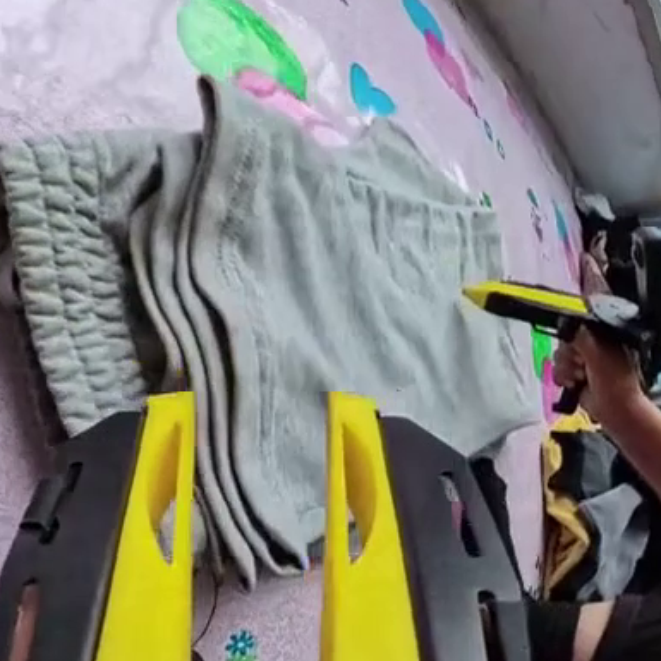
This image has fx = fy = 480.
- depth of the point at x=315, y=57 (cm): 40.2
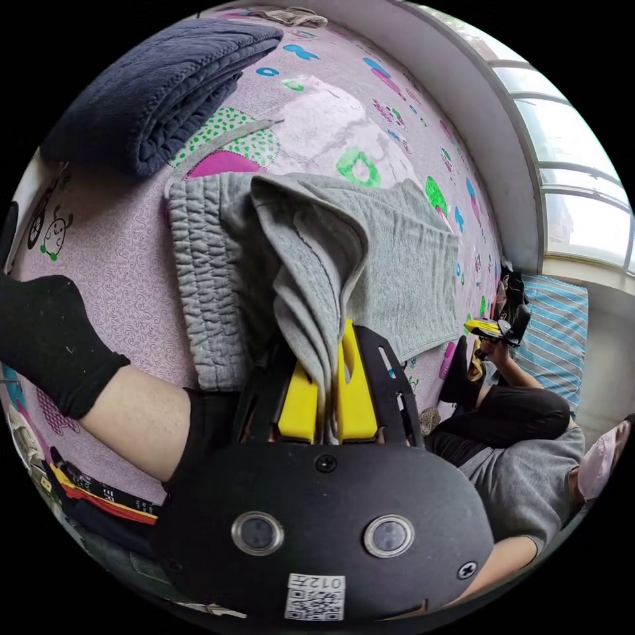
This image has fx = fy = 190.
- depth of the point at x=181, y=364 (cm): 14.7
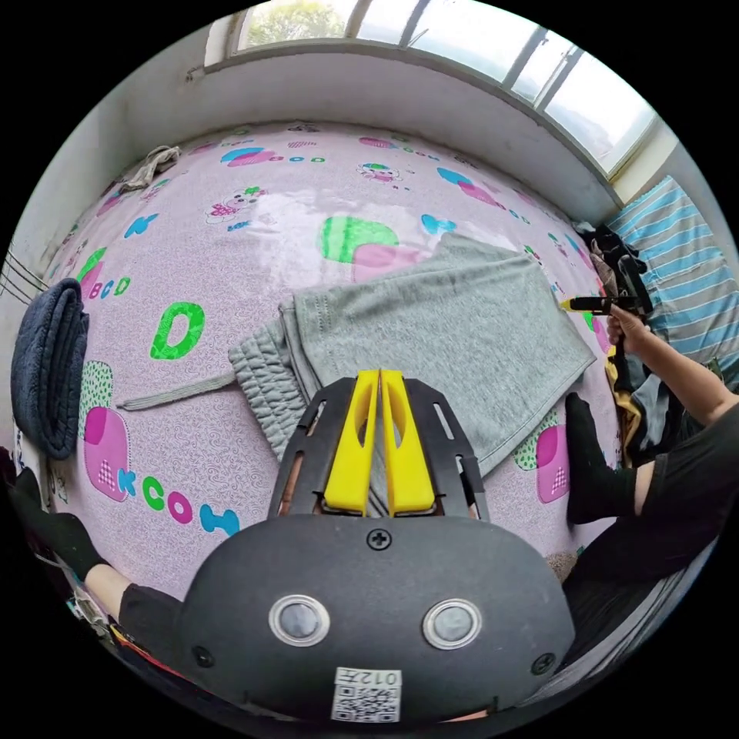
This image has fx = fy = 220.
- depth of the point at x=264, y=249 (cm): 24.5
